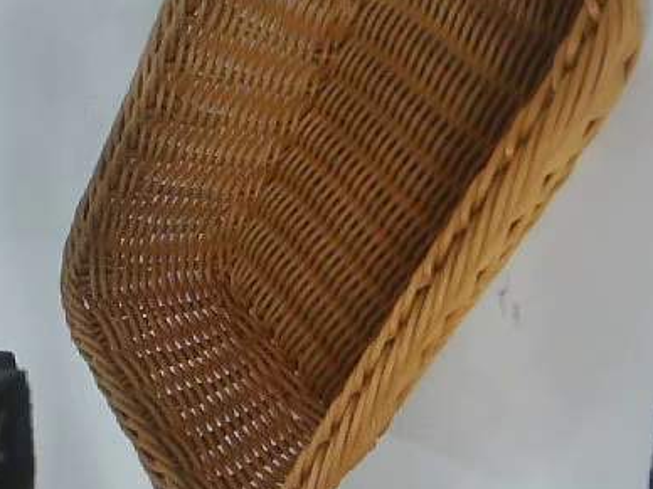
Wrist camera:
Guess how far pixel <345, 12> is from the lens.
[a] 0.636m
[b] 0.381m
[b] 0.381m
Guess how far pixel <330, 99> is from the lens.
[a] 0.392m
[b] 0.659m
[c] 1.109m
[a] 0.392m
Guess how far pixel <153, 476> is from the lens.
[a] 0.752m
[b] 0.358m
[b] 0.358m
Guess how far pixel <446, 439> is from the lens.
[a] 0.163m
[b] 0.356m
[b] 0.356m
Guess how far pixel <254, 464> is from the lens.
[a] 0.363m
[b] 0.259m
[a] 0.363m
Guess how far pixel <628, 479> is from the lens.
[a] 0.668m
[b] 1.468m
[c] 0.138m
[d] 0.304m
[d] 0.304m
